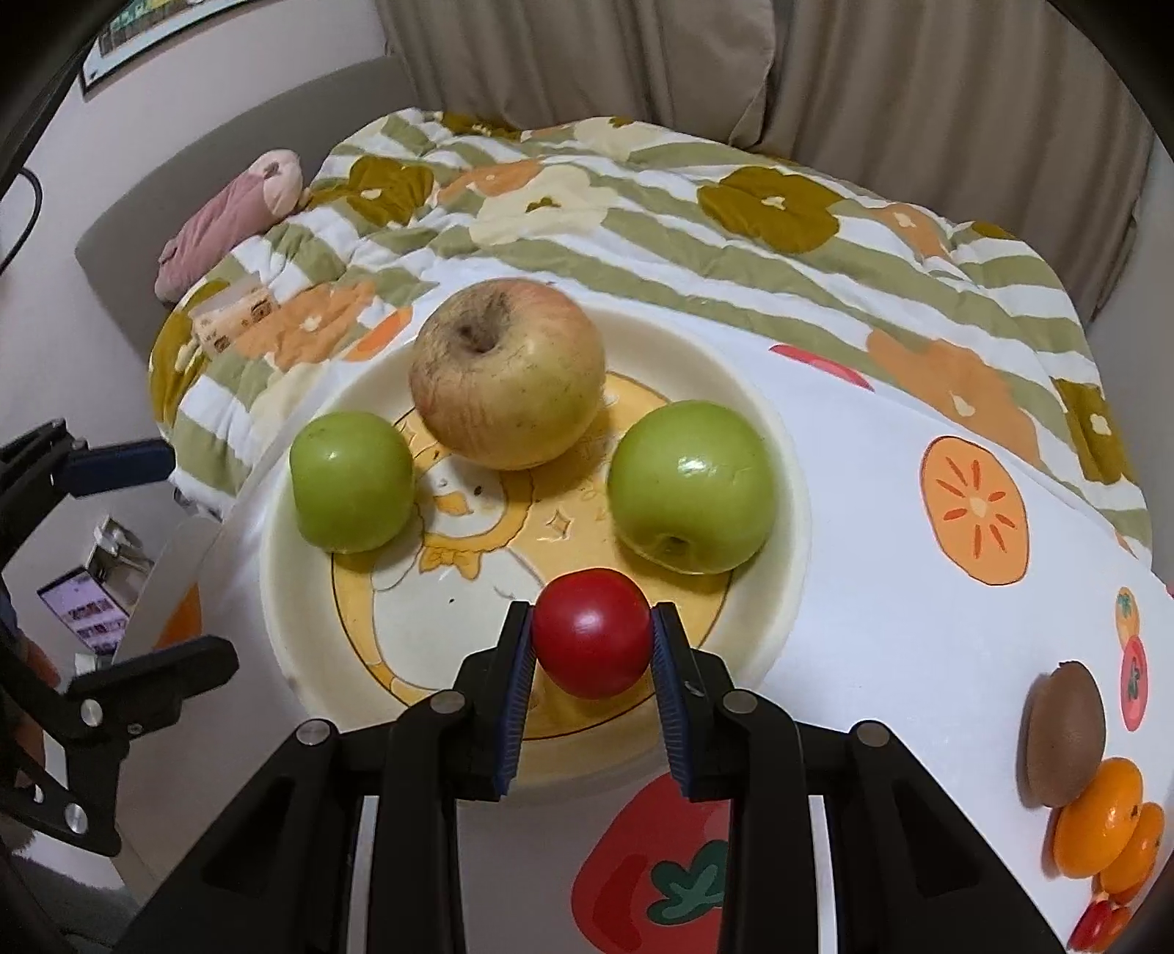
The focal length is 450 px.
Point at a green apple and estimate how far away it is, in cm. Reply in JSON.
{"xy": [690, 481], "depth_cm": 12.0}
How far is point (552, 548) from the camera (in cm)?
16.1
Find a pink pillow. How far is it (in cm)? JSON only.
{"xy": [266, 190], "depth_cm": 52.7}
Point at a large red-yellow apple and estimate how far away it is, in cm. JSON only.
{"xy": [507, 362], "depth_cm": 12.9}
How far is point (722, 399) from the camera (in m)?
0.16
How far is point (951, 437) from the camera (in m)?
0.18
